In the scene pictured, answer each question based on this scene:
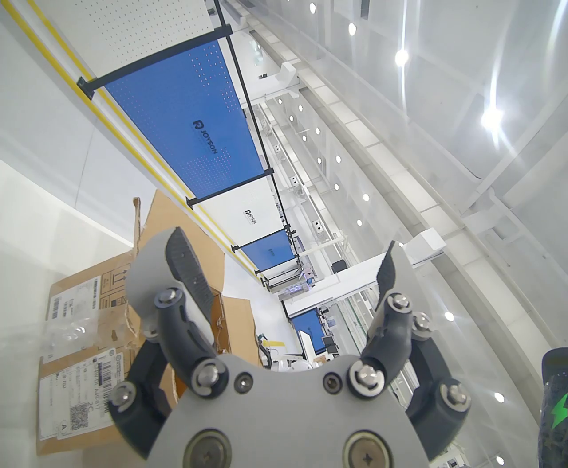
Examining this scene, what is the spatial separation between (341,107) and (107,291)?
7592mm

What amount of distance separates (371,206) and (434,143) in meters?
2.430

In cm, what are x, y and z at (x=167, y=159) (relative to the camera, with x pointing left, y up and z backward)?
(124.8, 77.7, -214.8)

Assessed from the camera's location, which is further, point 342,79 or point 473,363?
point 342,79

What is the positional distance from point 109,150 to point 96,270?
5.917ft

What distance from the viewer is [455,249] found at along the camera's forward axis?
4438 mm

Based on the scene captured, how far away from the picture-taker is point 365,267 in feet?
18.270

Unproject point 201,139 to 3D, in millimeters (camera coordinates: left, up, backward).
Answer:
(865, 952, -2098)

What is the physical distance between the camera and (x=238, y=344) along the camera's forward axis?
0.545m

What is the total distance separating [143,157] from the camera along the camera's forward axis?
198.5cm

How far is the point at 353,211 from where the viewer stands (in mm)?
7487

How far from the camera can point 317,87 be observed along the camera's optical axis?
22.794 ft

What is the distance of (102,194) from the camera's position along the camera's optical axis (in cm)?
133.9

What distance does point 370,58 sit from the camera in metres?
4.996

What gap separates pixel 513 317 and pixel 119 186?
640.9 cm

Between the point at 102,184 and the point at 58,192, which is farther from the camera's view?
the point at 102,184

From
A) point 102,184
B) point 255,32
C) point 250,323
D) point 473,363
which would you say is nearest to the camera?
point 250,323

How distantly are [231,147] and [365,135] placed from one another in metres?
4.946

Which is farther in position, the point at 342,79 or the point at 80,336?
the point at 342,79

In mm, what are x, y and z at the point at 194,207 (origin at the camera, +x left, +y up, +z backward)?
(1223, 358, -2763)

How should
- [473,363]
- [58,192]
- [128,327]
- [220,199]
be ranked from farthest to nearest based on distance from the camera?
[473,363]
[220,199]
[58,192]
[128,327]

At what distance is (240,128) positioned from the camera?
2134 mm

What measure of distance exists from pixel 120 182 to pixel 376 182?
604.6 centimetres
